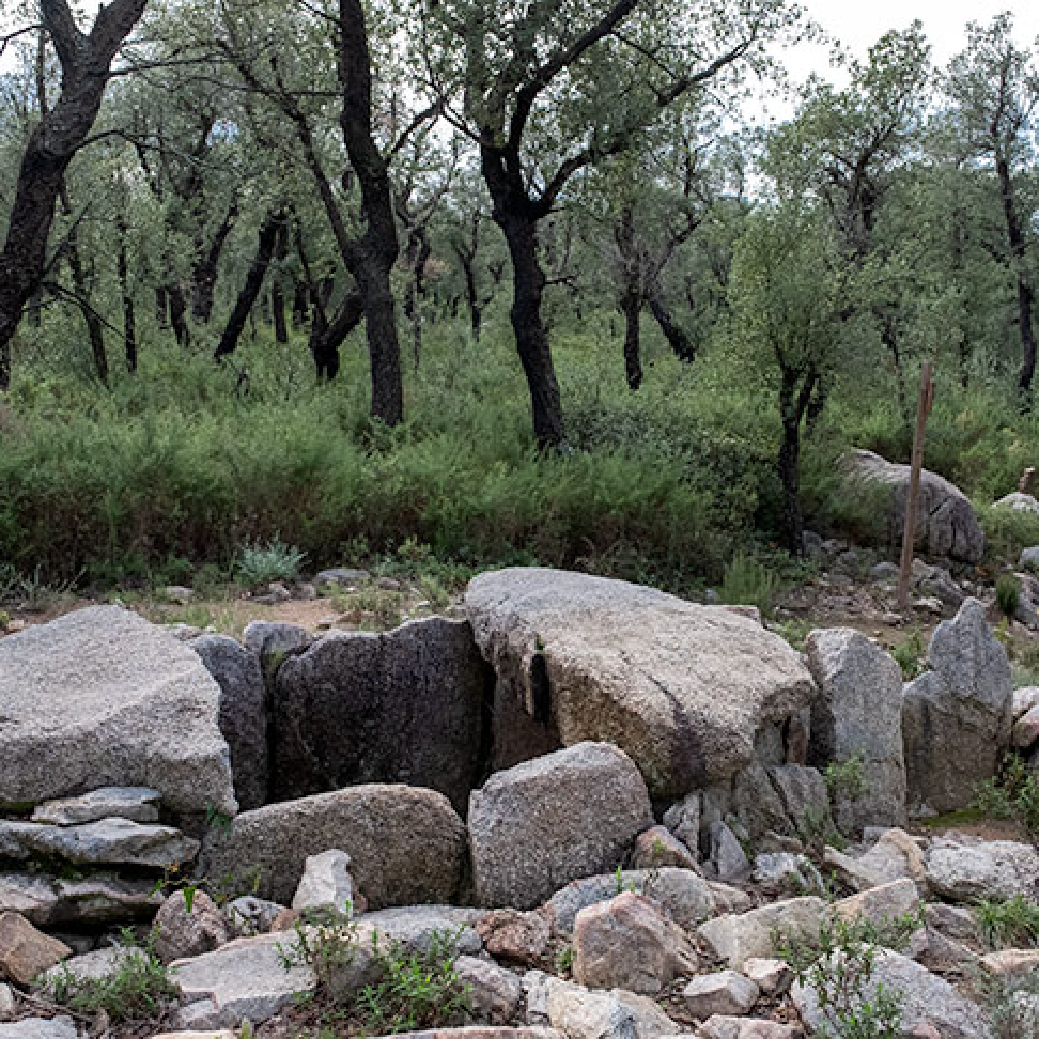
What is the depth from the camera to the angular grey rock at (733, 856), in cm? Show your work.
Edges: (716, 820), (740, 885)
Actual size across the line of sight ≈ 27.7 cm
Apparent size = √((740 − 716)² + (885 − 820)²) = 69 px
Focal length ≈ 1100 px
Depth = focal length × actual size ÷ apparent size = 1100 × 27.7 ÷ 69 = 441.6 cm
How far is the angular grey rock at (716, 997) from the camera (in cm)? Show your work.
Edges: (681, 997), (759, 990)
Actual size across the line of sight ≈ 23.3 cm
Apparent size = √((759 − 681)² + (997 − 990)²) = 78 px
Depth = focal length × actual size ÷ apparent size = 1100 × 23.3 ÷ 78 = 328.6 cm
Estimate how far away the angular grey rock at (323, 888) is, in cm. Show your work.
Edges: (324, 851), (324, 919)
Actual size across the line of sight ≈ 23.1 cm
Apparent size = 919 − 851 = 68 px
Depth = focal length × actual size ÷ apparent size = 1100 × 23.1 ÷ 68 = 373.7 cm
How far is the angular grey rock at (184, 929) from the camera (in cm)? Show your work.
Edges: (148, 936), (225, 914)
Actual size across the line of sight ≈ 25.8 cm
Apparent size = √((225 − 148)² + (936 − 914)²) = 80 px
Depth = focal length × actual size ÷ apparent size = 1100 × 25.8 ÷ 80 = 354.8 cm
